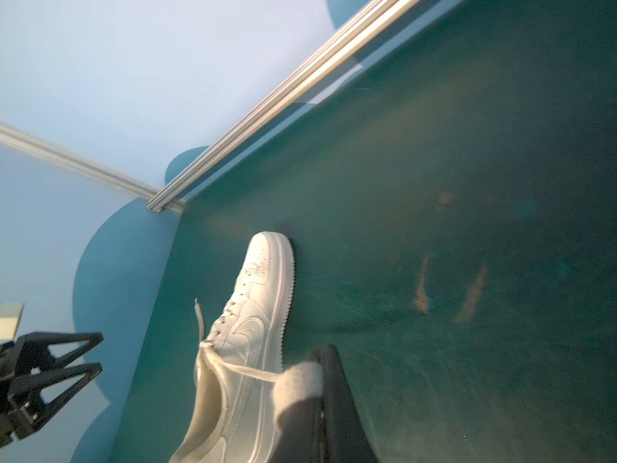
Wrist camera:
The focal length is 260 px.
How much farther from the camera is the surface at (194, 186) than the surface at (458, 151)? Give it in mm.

545 mm

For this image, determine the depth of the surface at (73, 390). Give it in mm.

354 mm

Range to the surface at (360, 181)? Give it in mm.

371 mm

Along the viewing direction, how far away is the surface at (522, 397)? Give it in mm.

195 mm

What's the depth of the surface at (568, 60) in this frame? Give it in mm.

230 mm

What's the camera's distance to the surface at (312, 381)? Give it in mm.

80 mm

